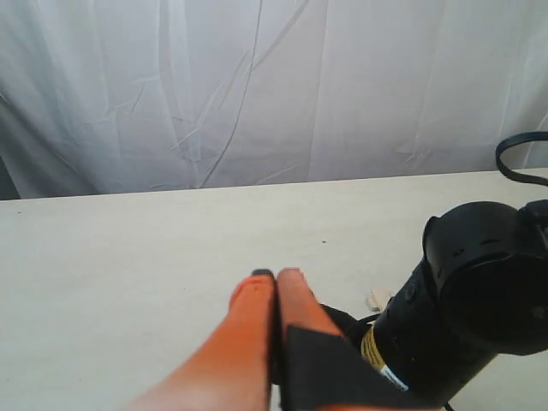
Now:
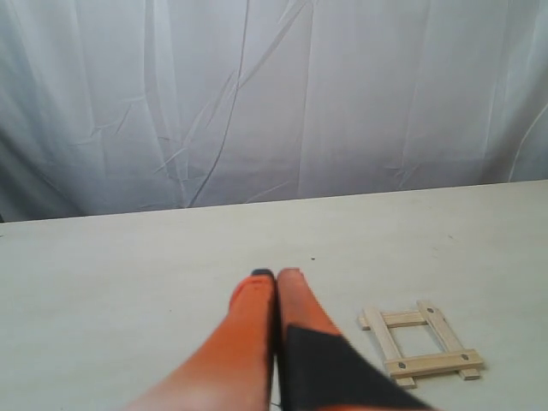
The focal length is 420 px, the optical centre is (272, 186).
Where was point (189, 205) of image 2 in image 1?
[201, 185]
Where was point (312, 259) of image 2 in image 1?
[324, 242]
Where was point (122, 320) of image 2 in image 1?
[138, 296]
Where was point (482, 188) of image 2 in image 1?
[495, 174]
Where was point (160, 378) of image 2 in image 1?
[175, 352]
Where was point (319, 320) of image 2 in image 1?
on the gripper
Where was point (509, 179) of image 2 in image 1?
[524, 165]
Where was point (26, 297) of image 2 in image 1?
[45, 272]
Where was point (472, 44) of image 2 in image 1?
[490, 27]
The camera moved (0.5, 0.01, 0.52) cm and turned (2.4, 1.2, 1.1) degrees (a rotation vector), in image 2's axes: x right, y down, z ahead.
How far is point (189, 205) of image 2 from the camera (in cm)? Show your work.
Match in image 1: (201, 185)
Lens distortion: small
With the camera's turn undone = (201, 185) rotated by (-2.4, -1.2, -1.1) degrees = (192, 204)
Parallax in x = 192 - 189 = 3 px, too small to triangulate
Depth ~ 92.9 cm
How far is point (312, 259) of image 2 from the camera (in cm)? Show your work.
Match in image 1: (324, 242)
Lens distortion: small
With the camera's turn undone = (324, 242) rotated by (-2.4, -1.2, -1.1) degrees = (317, 259)
Parallax in x = 317 - 312 = 5 px, too small to triangulate
Depth ~ 64.2 cm
